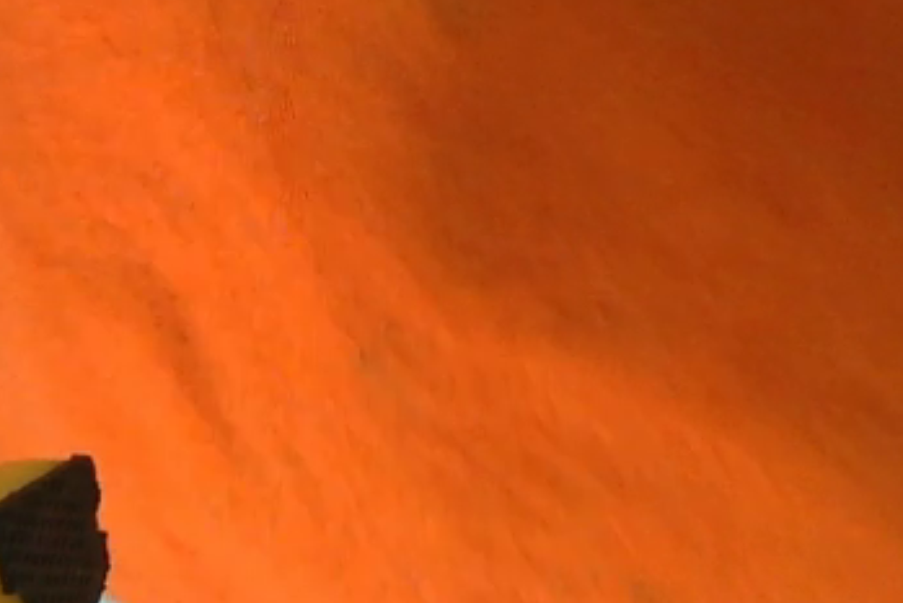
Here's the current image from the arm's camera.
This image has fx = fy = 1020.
Q: What translation of the gripper, in its own frame, lands the fingertips on the orange cloth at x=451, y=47?
A: Looks like 1.1cm left, 3.1cm up and 3.9cm forward.
